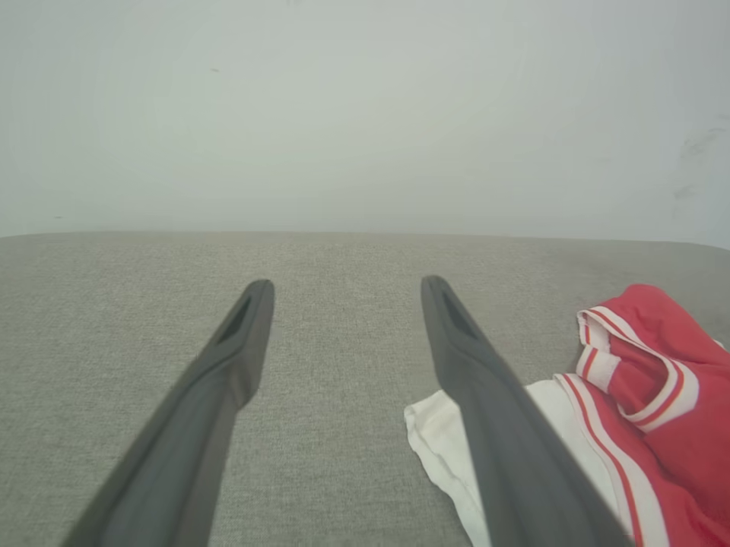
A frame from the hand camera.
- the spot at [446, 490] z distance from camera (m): 0.208
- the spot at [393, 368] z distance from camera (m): 0.275
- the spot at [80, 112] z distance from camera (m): 0.505
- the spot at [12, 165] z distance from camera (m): 0.532
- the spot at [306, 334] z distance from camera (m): 0.297
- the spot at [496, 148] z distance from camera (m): 0.613
